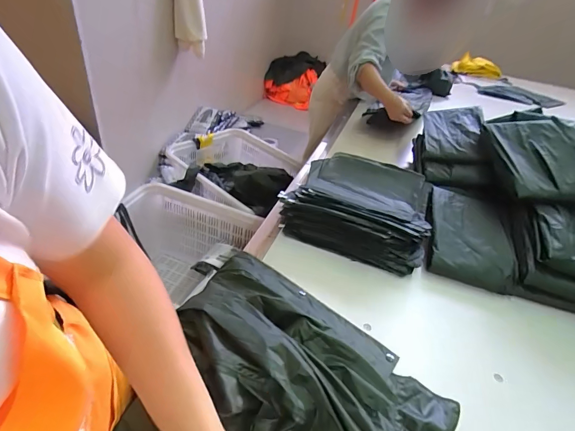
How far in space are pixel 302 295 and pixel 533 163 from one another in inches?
28.42

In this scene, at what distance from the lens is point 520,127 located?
3.253 feet

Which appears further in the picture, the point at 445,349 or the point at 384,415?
the point at 445,349

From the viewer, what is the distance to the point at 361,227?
2.431 ft

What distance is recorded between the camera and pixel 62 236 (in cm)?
24.0

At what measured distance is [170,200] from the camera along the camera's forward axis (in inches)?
61.36

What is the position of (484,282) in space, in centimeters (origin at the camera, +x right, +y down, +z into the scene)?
(41.4, 14.2, 73.1)

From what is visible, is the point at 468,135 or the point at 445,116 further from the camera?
the point at 445,116

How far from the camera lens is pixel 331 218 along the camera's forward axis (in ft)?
2.473

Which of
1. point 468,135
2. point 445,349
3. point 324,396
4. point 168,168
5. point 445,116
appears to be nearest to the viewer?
point 324,396

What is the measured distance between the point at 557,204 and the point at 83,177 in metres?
0.969

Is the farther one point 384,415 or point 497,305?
point 497,305

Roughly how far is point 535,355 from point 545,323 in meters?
0.091

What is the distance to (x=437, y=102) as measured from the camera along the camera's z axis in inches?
76.08

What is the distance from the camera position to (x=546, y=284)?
0.718m

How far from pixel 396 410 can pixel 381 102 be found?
1140 mm

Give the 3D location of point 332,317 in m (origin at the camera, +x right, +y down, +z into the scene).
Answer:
(0.080, 0.185, 0.609)

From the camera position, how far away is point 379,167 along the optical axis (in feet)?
3.313

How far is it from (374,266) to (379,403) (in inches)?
11.98

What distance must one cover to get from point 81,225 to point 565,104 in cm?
277.3

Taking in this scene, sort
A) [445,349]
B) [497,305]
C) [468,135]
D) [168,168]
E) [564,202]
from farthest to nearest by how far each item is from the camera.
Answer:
[168,168], [468,135], [564,202], [497,305], [445,349]

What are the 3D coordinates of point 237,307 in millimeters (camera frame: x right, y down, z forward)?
(-80, 147, 527)

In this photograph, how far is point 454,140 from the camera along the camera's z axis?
1051mm
